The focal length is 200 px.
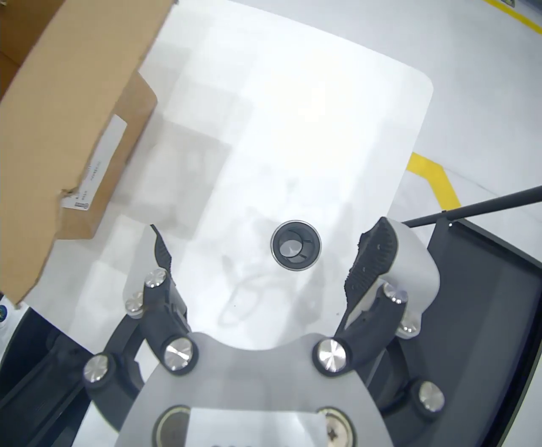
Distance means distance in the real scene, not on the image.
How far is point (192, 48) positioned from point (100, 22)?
22.2 centimetres

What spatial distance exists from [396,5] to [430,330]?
5.567 ft

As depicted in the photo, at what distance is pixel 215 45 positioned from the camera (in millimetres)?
314

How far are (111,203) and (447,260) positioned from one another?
699 mm

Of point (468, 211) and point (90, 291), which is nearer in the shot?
point (90, 291)

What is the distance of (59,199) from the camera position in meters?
0.119

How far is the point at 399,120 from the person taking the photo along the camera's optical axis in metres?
0.283

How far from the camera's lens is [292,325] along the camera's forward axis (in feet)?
0.851

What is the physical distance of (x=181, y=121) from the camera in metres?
0.302

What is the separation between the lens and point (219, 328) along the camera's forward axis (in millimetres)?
264

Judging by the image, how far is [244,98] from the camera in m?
0.301

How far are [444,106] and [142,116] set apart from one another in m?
1.350

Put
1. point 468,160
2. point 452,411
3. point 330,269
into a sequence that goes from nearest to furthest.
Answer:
1. point 330,269
2. point 452,411
3. point 468,160

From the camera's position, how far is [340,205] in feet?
0.900

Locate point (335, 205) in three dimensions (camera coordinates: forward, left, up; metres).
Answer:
(0.275, -0.098, 0.014)

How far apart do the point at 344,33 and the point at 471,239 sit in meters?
1.209

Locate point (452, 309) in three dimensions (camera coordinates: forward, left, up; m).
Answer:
(0.438, -0.446, -0.220)

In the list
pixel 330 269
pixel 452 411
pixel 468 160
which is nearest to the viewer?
pixel 330 269

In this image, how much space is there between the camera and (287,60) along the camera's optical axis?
30.4 centimetres

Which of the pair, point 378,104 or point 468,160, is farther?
point 468,160

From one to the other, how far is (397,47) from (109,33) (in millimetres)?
1452

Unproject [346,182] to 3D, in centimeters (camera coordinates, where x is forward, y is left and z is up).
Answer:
(27.8, -11.5, 4.6)

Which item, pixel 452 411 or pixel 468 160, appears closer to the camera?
pixel 452 411
